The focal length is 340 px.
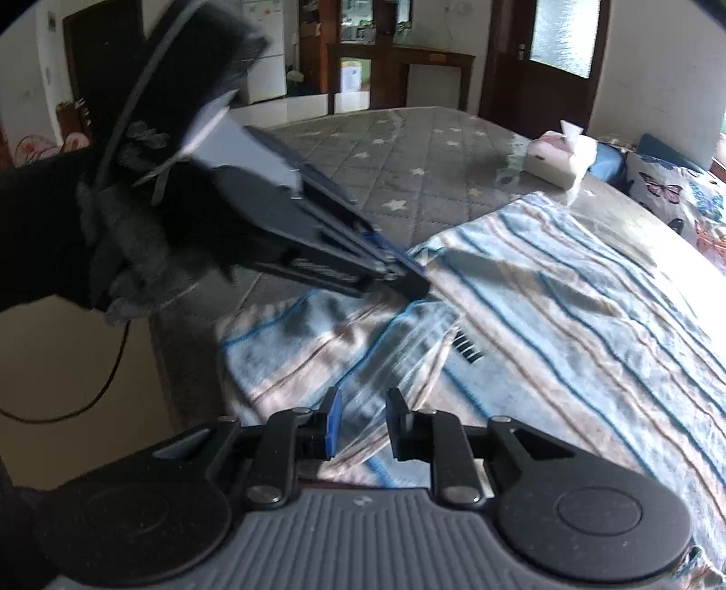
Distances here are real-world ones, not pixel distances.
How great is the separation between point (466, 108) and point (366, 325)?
263.3 centimetres

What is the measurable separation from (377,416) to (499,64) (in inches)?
104.42

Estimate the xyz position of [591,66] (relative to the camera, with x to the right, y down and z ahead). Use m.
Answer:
(1.344, -1.456, 1.223)

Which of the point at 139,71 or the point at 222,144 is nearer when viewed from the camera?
the point at 139,71

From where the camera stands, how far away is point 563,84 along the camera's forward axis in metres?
1.518

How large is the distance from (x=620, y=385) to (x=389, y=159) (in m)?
0.386

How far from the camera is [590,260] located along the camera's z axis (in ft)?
0.950

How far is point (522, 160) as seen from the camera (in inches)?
18.43

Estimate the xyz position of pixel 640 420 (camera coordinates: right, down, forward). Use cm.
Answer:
(19.5, 7.6, 16.8)

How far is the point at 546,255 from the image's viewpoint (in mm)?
289

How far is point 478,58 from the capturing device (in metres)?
1.826

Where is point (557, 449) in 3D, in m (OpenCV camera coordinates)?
(0.046, 0.033, 0.066)

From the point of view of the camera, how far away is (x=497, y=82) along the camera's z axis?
1889 millimetres

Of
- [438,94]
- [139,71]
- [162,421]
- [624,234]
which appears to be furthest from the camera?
[438,94]

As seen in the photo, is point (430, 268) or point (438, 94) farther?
point (438, 94)

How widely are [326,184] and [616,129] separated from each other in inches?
81.54

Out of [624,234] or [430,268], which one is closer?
[430,268]

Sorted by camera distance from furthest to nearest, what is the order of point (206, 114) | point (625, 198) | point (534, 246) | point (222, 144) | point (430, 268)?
point (625, 198) → point (534, 246) → point (430, 268) → point (222, 144) → point (206, 114)

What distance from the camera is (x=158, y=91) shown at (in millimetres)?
79

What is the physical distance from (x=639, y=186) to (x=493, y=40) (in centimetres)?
153.2

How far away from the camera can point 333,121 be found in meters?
0.556

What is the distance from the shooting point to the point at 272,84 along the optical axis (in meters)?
3.335

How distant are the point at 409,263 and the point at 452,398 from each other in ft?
0.276
